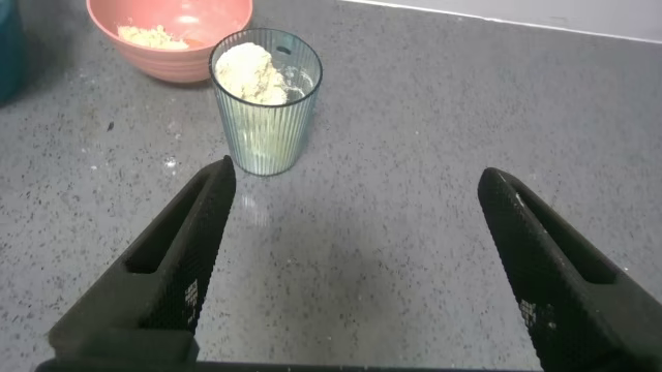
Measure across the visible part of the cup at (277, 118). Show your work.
Actual size ≈ 12.4 cm
Opposite edges: (257, 27), (288, 169)
Apparent size = sqrt((288 - 257)^2 + (169 - 27)^2) = 145 px
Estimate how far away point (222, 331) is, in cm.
25.6
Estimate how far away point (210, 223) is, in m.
0.098
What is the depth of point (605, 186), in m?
0.402
